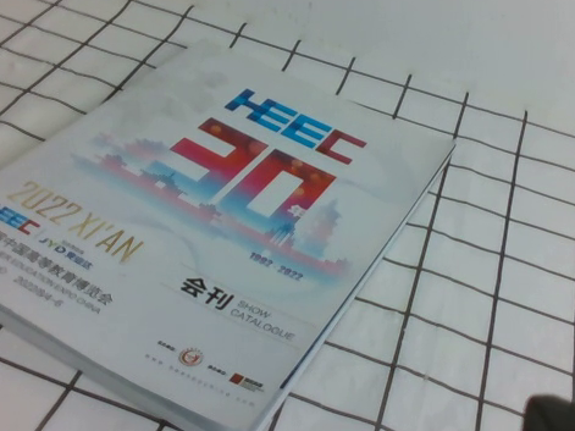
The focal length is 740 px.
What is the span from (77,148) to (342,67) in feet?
0.791

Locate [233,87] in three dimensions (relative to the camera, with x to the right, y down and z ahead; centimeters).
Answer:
(-3.9, -9.4, 54.9)

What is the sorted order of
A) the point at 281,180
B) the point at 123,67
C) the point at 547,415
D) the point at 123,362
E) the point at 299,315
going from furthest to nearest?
the point at 123,67 → the point at 281,180 → the point at 299,315 → the point at 123,362 → the point at 547,415

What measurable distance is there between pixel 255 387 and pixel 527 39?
36.7 cm

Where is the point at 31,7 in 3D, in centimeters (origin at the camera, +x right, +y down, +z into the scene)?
(-20.0, -16.2, 59.1)

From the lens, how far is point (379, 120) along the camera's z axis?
552mm

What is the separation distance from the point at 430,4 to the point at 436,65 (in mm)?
51

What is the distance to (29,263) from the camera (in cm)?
39.0

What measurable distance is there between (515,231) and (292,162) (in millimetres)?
156

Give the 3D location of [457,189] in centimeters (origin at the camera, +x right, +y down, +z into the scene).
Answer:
(11.8, -1.8, 51.9)

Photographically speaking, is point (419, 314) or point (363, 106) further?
point (363, 106)

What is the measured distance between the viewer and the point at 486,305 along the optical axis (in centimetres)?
44.1

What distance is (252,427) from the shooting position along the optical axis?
0.335m

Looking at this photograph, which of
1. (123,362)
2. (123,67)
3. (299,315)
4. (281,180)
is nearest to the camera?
(123,362)

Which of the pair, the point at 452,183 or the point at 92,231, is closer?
the point at 92,231

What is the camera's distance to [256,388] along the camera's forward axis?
1.156ft

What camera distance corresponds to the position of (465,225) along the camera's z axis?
493 mm

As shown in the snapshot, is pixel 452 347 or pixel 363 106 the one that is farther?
pixel 363 106

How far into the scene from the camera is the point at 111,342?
36.0 centimetres

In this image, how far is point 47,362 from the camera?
36.0cm

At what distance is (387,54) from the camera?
0.620 meters

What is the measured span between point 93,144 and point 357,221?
6.83 inches

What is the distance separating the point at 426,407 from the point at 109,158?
24.3 centimetres
